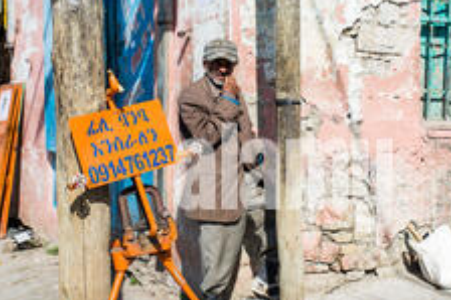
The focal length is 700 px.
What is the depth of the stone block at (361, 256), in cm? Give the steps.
Endpoints: (338, 257), (378, 257)
Real size ≈ 30.5 cm
Apparent size = 378 − 338 = 40 px
Distance from the camera = focal length × real size / apparent size = 700 × 30.5 / 40 = 533.8 cm
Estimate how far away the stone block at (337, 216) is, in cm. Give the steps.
Endpoints: (315, 214), (354, 214)
Real size ≈ 29.7 cm
Apparent size = 354 − 315 = 39 px
Distance from the camera = focal length × real size / apparent size = 700 × 29.7 / 39 = 533.1 cm
